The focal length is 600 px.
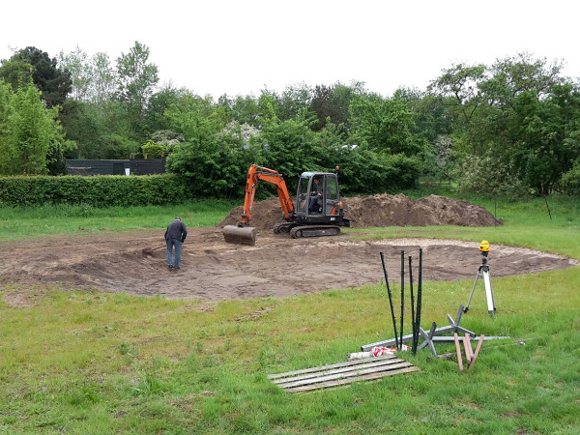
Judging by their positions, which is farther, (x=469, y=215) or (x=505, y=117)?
(x=505, y=117)

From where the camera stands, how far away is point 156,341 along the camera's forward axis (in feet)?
30.7

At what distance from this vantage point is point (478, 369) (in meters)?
7.40

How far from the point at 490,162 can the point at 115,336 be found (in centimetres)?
3284

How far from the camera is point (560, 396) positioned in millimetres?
6524

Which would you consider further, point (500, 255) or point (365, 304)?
point (500, 255)

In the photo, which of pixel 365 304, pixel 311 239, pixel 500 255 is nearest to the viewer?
pixel 365 304

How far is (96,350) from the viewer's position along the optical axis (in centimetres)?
879

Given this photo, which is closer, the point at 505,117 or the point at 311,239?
the point at 311,239

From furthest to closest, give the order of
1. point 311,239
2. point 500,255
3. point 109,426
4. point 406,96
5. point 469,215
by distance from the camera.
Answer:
1. point 406,96
2. point 469,215
3. point 311,239
4. point 500,255
5. point 109,426

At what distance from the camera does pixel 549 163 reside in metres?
37.2

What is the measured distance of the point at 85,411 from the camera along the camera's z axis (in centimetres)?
636

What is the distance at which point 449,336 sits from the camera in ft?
28.2

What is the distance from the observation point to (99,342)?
922 centimetres

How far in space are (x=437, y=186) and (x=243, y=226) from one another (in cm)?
2611

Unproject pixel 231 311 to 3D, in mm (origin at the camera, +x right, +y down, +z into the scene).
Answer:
(-1102, 1775, 11357)

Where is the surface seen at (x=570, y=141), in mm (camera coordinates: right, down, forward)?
(15641, -4227, 33778)

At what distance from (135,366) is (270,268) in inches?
368

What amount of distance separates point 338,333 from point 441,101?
35.1 m

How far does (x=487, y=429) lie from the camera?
5753 millimetres

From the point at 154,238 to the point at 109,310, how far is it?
10.4 m

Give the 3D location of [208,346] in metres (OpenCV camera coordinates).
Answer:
(-1.23, 1.94, 9.05)

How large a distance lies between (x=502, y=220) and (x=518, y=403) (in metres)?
23.4
